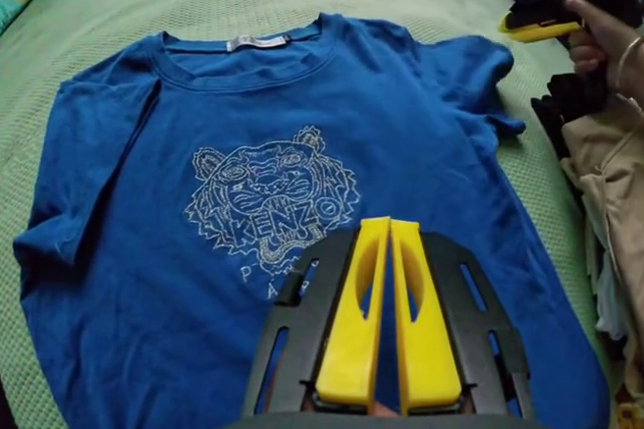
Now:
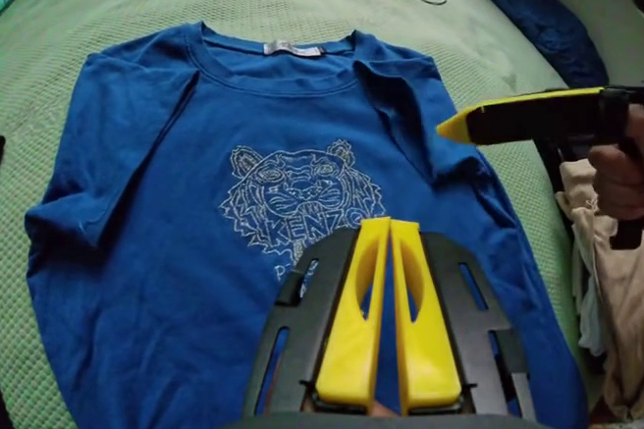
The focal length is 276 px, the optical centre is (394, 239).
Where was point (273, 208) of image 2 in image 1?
[237, 207]
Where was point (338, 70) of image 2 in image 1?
[302, 55]
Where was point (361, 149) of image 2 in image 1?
[332, 134]
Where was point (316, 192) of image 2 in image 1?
[283, 185]
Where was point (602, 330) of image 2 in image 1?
[620, 311]
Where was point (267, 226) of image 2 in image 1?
[232, 226]
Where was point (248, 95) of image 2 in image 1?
[211, 95]
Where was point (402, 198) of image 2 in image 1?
[379, 181]
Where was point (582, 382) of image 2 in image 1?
[602, 369]
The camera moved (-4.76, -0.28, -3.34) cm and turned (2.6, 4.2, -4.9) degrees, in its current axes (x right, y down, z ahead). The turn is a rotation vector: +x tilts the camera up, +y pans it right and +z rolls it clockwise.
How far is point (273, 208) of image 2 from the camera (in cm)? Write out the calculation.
Same point in image 1: (237, 207)
Lens distortion: too large to triangulate
Estimated depth ≈ 28.5 cm
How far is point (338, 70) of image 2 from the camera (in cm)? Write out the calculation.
Same point in image 1: (302, 55)
Lens distortion: too large to triangulate
Estimated depth ≈ 38.6 cm
